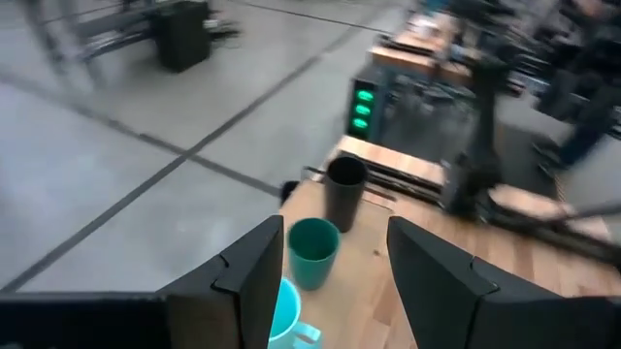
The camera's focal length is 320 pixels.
how far to the light turquoise mug at [289, 329] from the fingertips
Give it in inches. Leave out the unit. -> 11.6
How far does the hand need to go straight ahead to be even with the teal cup at [313, 237]? Give it in inches. Leave out the unit. -> 13.2
From the wrist cam's point of view, where is the teal cup at [313, 237] relative to the gripper's aim, horizontally and vertically? Give it in inches. -> 0.4 to the left and 7.9 down
